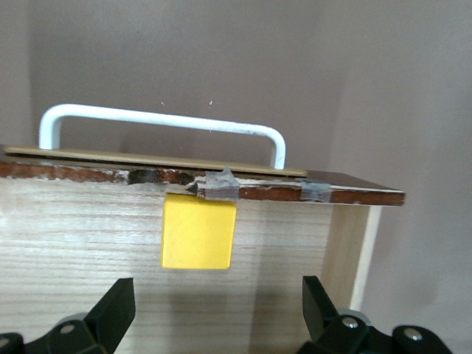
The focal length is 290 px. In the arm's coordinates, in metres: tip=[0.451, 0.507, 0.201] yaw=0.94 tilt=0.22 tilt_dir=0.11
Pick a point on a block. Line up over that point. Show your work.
Block: at (200, 231)
Spot straight below the gripper: (214, 255)
Error right in the image ≈ -0.009 m
Error up in the image ≈ 0.019 m
Image right, in the arm's axes = (cos(yaw), sin(yaw)) = (cos(0.94), sin(0.94)) = (0.590, 0.808)
Image up, in the arm's axes = (-sin(yaw), cos(yaw)) = (-0.808, 0.590)
Move = error right × image right + error up × image up = -0.009 × (0.590, 0.808) + 0.019 × (-0.808, 0.590) = (-0.021, 0.004) m
Target = tip + move = (0.451, 0.507) + (-0.021, 0.004) = (0.430, 0.511) m
Distance to move = √((-0.021)² + 0.004²) = 0.021 m
Already lined up (within 0.02 m)? 0.021 ≥ 0.02, so no
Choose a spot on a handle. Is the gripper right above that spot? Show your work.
Handle: at (163, 122)
Spot straight below the gripper: (214, 255)
Error right in the image ≈ -0.029 m
Error up in the image ≈ 0.087 m
Image right, in the arm's axes = (cos(yaw), sin(yaw)) = (cos(0.94), sin(0.94)) = (0.590, 0.808)
Image up, in the arm's axes = (-sin(yaw), cos(yaw)) = (-0.808, 0.590)
Move = error right × image right + error up × image up = -0.029 × (0.590, 0.808) + 0.087 × (-0.808, 0.590) = (-0.087, 0.028) m
Target = tip + move = (0.451, 0.507) + (-0.087, 0.028) = (0.364, 0.535) m
Distance to move = √((-0.087)² + 0.028²) = 0.091 m
Lined up (within 0.02 m)? 0.091 ≥ 0.02, so no
